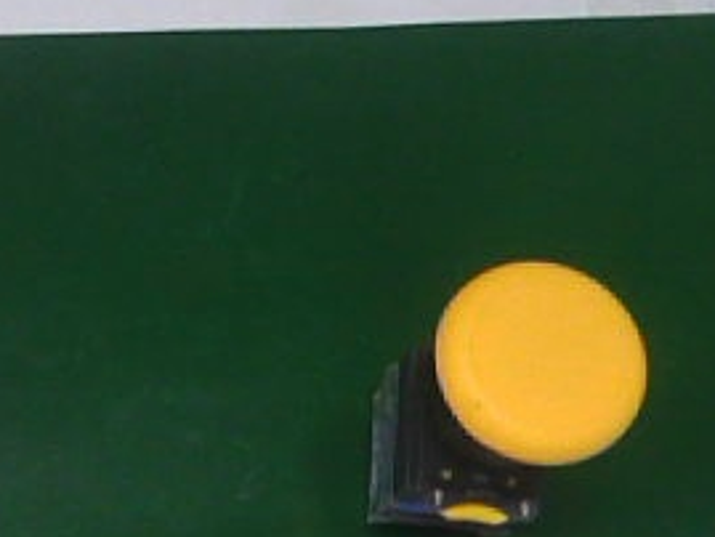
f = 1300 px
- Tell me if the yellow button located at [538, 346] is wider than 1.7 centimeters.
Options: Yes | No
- Yes
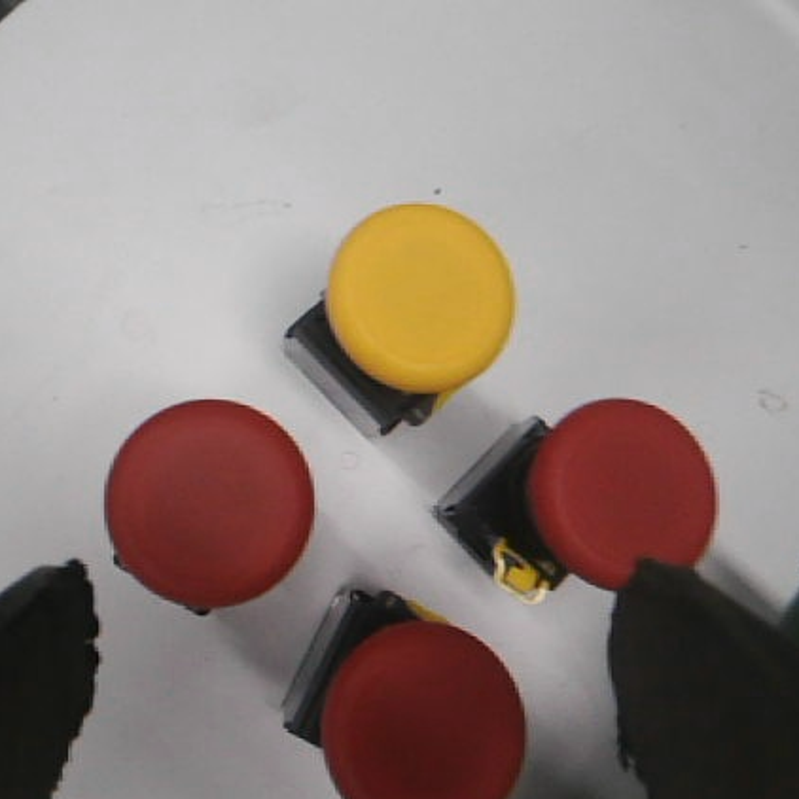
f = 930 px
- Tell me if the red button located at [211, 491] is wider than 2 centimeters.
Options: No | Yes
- Yes
